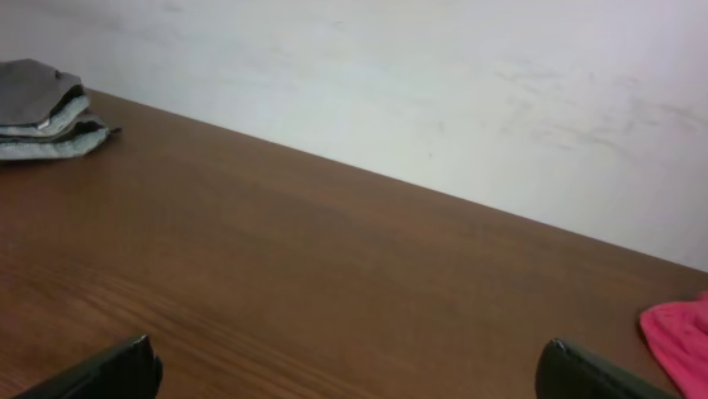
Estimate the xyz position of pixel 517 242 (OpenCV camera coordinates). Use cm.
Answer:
(21.3, 5.6, 53.8)

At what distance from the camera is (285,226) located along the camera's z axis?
0.470 metres

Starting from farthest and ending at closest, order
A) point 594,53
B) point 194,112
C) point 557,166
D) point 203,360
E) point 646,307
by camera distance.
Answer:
point 194,112
point 557,166
point 594,53
point 646,307
point 203,360

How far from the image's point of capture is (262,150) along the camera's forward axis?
653 mm

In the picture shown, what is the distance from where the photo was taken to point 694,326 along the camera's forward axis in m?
0.417

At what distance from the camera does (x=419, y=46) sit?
22.17 inches

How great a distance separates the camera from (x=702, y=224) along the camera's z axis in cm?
54.5

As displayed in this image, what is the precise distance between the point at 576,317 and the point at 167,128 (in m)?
0.629

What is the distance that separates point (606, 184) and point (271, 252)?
0.455 meters

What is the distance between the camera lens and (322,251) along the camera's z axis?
0.440m

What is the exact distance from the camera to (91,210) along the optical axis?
42.5cm

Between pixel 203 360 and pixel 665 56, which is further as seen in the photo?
pixel 665 56

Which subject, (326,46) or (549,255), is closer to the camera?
(549,255)

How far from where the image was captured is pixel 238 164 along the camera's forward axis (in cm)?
59.1

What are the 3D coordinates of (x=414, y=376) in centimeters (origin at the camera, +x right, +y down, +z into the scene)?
(4.7, 13.6, 31.2)

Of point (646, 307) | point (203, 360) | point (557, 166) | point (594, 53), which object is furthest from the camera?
point (557, 166)

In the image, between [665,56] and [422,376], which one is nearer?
[422,376]

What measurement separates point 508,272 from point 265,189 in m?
0.316

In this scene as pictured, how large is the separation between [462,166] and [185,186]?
38.5 centimetres

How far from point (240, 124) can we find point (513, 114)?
43.1 cm

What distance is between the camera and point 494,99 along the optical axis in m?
0.561

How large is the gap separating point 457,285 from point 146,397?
37.8 centimetres

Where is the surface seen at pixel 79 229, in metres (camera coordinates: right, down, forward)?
(-0.269, 0.030, 0.394)
